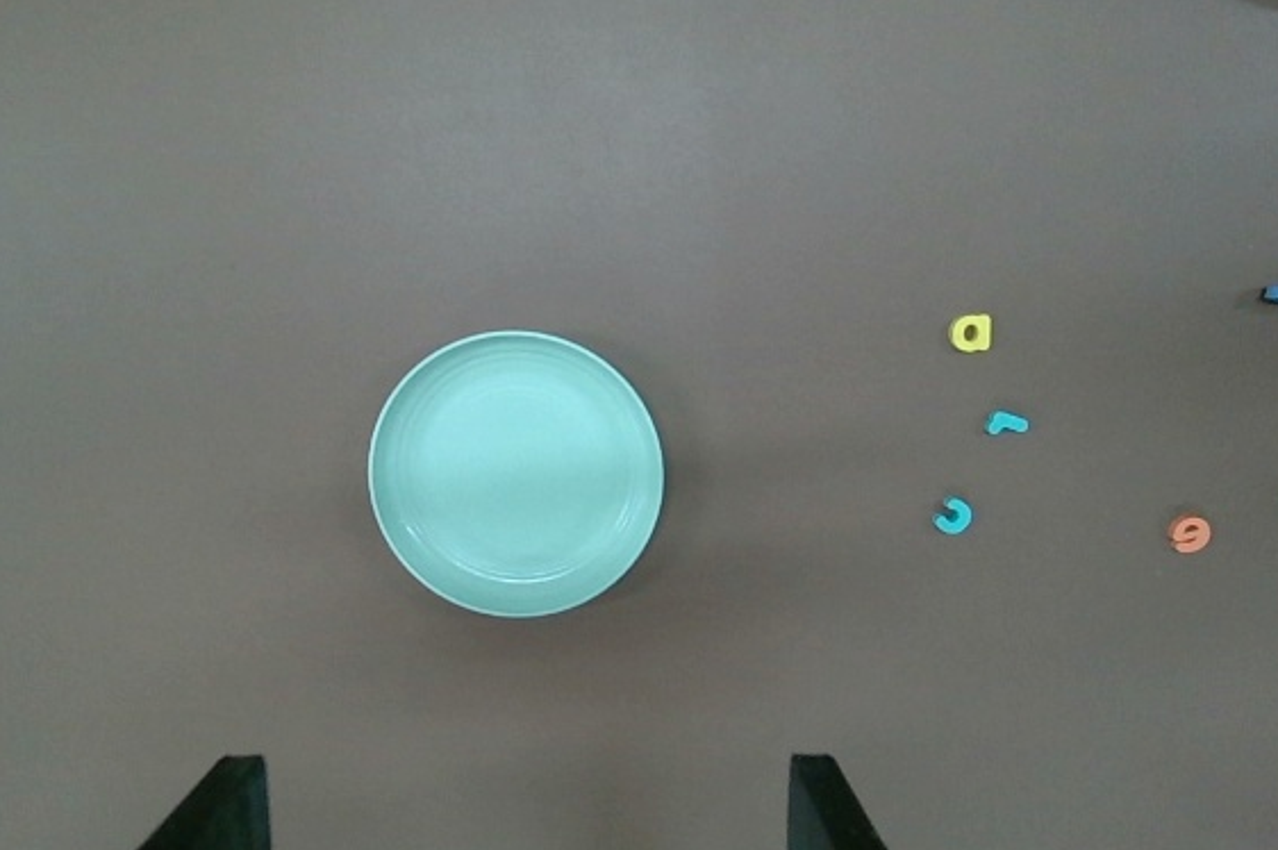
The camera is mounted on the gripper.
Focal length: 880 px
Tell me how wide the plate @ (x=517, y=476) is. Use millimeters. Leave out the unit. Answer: 197
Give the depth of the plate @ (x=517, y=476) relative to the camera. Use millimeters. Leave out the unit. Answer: 612
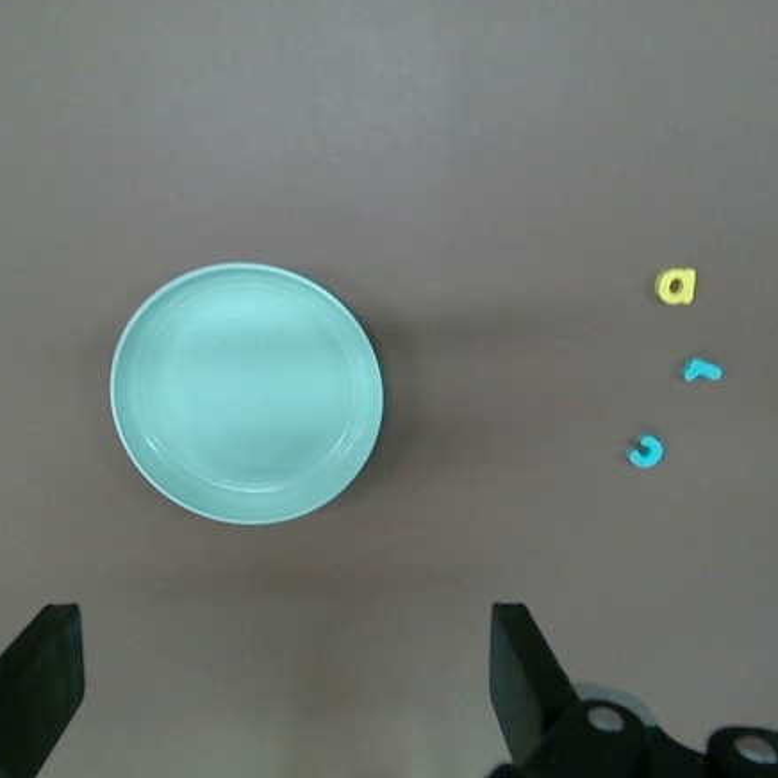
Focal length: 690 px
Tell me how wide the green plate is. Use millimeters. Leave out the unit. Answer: 197
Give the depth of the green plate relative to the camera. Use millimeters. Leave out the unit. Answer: 517
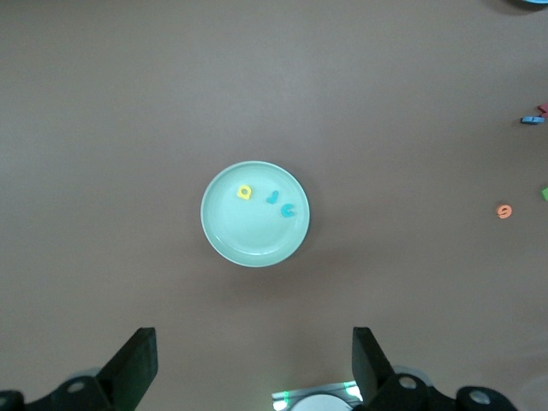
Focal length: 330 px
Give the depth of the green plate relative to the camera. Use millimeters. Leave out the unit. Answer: 633
